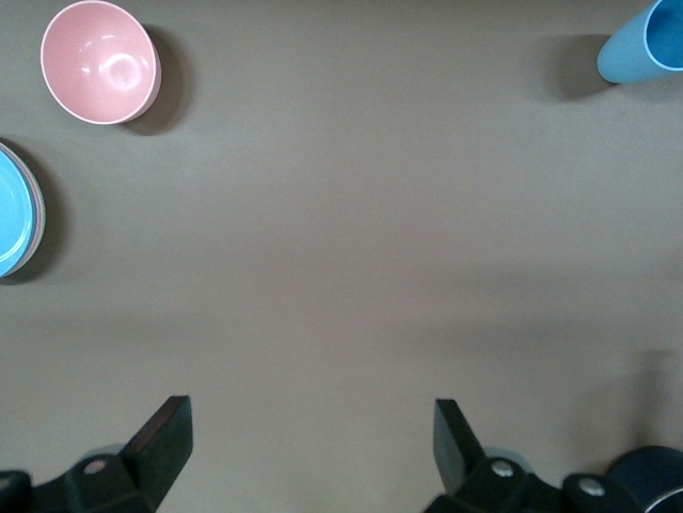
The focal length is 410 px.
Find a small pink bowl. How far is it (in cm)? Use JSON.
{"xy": [100, 64], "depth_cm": 51.3}
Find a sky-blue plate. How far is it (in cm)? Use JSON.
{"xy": [17, 213], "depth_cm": 54.0}
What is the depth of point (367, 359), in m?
0.583
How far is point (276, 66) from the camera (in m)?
0.520
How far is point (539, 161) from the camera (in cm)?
53.0
